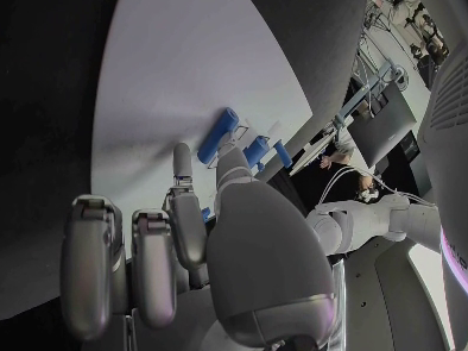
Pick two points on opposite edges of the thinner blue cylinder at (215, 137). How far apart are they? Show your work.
Physical size ~ 4.8 cm
Opposite edges: (200, 159), (234, 112)
Apparent size = sqrt((234 - 200)**2 + (159 - 112)**2) = 58 px
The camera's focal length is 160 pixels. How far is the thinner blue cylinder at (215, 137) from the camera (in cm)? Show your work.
Depth = focal length * physical size / apparent size = 160 * 4.8 / 58 = 13.2 cm
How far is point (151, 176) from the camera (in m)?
0.141
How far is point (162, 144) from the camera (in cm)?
11.7
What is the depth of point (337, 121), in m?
0.996
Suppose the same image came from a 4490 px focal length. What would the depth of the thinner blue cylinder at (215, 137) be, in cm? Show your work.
Depth = focal length * physical size / apparent size = 4490 * 4.8 / 58 = 371.6 cm
